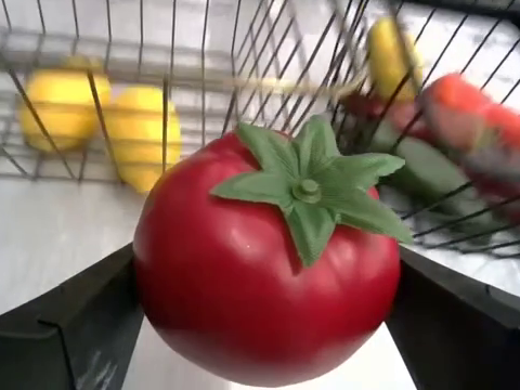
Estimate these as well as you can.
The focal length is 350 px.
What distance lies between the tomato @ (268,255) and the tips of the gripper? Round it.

0.04 metres

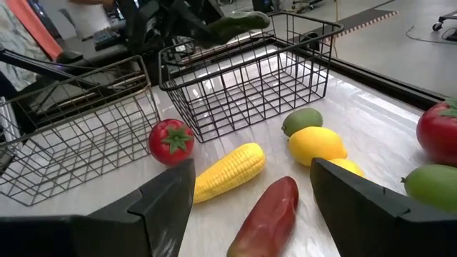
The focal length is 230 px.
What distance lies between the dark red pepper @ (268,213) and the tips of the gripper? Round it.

0.14 metres

